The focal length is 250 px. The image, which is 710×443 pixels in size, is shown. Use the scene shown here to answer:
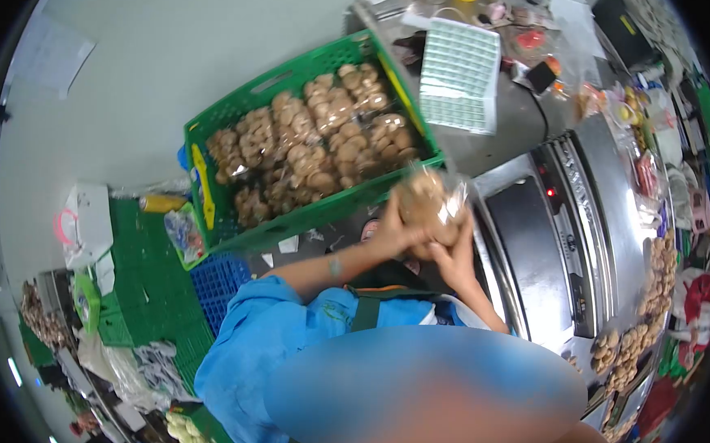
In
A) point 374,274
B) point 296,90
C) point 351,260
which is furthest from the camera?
point 296,90

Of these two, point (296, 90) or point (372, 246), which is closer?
point (372, 246)

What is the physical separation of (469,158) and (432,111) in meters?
0.15

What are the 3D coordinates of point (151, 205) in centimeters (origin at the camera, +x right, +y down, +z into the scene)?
(-120.6, -8.7, 111.6)

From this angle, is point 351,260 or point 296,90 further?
point 296,90

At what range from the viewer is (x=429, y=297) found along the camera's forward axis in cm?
30.6

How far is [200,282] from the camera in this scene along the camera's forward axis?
4.848 feet

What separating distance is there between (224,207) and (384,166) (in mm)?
503

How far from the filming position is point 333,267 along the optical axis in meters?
0.38

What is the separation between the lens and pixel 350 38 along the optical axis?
20.31 inches

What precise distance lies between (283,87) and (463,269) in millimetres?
672

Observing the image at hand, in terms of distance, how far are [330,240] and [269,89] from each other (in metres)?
0.99

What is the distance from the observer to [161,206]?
119.5 cm

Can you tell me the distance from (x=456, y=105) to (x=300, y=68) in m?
0.43

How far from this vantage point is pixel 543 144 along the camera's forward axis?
0.38 m

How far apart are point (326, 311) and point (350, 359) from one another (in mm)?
66

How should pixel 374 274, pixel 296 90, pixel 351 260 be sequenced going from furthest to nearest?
pixel 296 90 > pixel 374 274 > pixel 351 260

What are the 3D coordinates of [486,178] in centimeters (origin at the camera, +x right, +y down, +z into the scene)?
(27.2, -8.7, 46.1)

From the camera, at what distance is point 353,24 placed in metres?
0.66

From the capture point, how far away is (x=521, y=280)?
44.1 cm

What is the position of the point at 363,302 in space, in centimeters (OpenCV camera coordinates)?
(1.0, 9.5, 28.3)

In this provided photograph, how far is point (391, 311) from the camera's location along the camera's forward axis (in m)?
0.27

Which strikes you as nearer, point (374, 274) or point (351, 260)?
point (351, 260)
